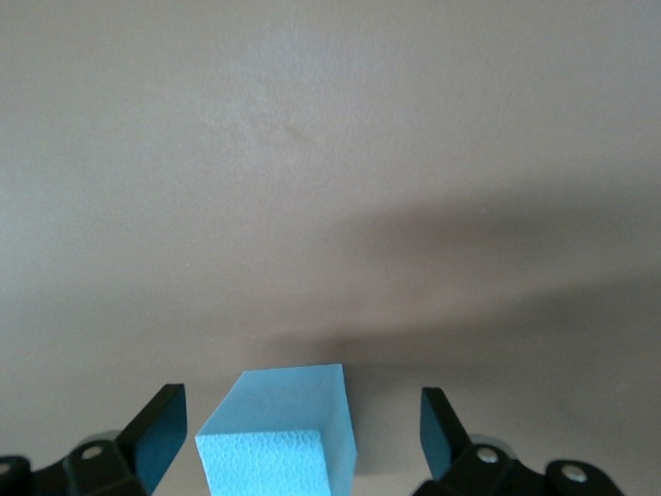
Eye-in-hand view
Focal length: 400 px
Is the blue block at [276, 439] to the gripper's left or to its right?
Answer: left
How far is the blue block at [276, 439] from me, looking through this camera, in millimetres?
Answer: approx. 158 mm
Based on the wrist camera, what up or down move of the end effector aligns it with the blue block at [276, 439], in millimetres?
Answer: down 15 mm
